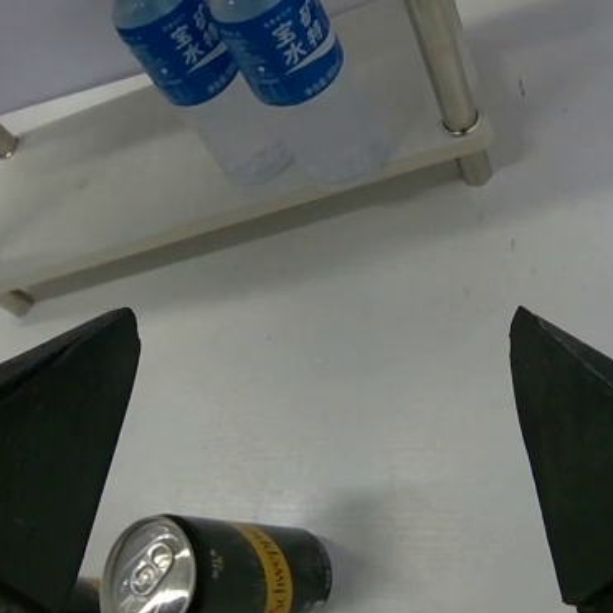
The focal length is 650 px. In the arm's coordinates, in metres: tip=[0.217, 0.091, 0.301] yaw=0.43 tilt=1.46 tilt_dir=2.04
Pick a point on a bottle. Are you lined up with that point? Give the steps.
Bottle: pixel (162, 23)
Spot straight below the gripper: (518, 536)
Error right in the picture ≈ -0.146 m
Error up in the picture ≈ 0.269 m
Picture right, in the arm's axes = (cos(yaw), sin(yaw)) = (cos(0.43), sin(0.43)) = (0.909, 0.417)
Picture up, in the arm's axes = (-sin(yaw), cos(yaw)) = (-0.417, 0.909)
Move = error right × picture right + error up × picture up = -0.146 × (0.909, 0.417) + 0.269 × (-0.417, 0.909) = (-0.245, 0.184) m
Target = tip + move = (0.217, 0.091) + (-0.245, 0.184) = (-0.028, 0.275) m
Distance to move = √((-0.245)² + 0.184²) = 0.306 m
Lined up (within 0.02 m)? 0.306 ≥ 0.02, so no
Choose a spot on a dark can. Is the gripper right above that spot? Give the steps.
Dark can: pixel (189, 580)
Spot straight below the gripper: (518, 536)
Error right in the picture ≈ -0.128 m
Error up in the picture ≈ -0.034 m
Picture right, in the arm's axes = (cos(yaw), sin(yaw)) = (cos(0.43), sin(0.43)) = (0.909, 0.417)
Picture up, in the arm's axes = (-sin(yaw), cos(yaw)) = (-0.417, 0.909)
Move = error right × picture right + error up × picture up = -0.128 × (0.909, 0.417) + (-0.034) × (-0.417, 0.909) = (-0.102, -0.084) m
Target = tip + move = (0.217, 0.091) + (-0.102, -0.084) = (0.115, 0.007) m
Distance to move = √((-0.102)² + (-0.084)²) = 0.132 m
Lined up (within 0.02 m)? 0.132 ≥ 0.02, so no
